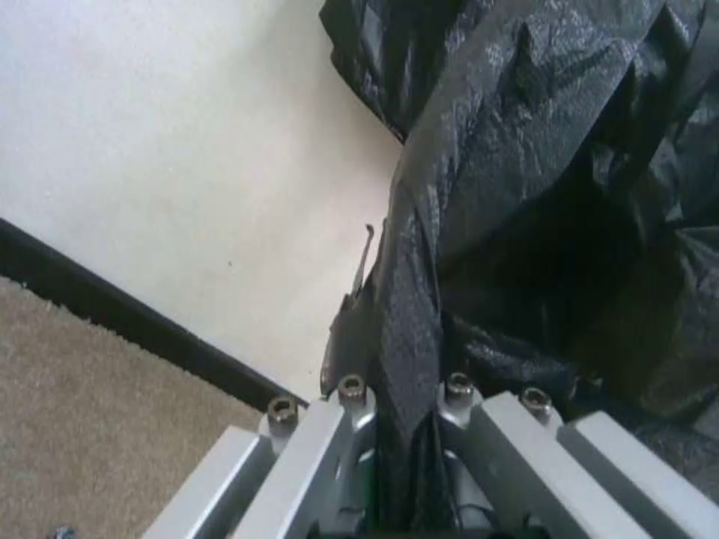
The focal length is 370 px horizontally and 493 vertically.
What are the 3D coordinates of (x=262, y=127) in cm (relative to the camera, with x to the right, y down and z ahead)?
(-10.2, -11.7, 37.8)

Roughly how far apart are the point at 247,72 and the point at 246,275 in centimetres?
19.8

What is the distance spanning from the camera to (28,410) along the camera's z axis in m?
0.372

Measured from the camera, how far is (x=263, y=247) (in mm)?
455

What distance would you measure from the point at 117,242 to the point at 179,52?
0.193 metres

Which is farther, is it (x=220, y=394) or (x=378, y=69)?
(x=220, y=394)

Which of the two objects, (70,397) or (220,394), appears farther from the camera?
(220,394)

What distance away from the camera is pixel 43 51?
1.020 ft

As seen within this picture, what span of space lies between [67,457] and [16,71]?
29.0 centimetres

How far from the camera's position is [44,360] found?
0.400 meters

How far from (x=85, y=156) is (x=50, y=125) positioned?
0.106 feet

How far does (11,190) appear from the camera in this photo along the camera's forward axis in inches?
14.42

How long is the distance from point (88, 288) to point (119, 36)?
0.787ft

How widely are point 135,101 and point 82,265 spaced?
7.12 inches

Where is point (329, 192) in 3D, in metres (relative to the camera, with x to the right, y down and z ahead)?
(-0.036, -0.075, 0.427)

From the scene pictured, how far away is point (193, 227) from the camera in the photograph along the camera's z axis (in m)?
0.426

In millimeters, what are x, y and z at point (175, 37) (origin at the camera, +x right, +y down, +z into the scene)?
(-166, -162, 322)

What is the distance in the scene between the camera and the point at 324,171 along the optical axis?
414 mm

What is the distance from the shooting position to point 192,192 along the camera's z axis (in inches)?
15.86

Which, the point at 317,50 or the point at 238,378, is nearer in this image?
the point at 317,50

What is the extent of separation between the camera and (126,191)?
15.34 inches
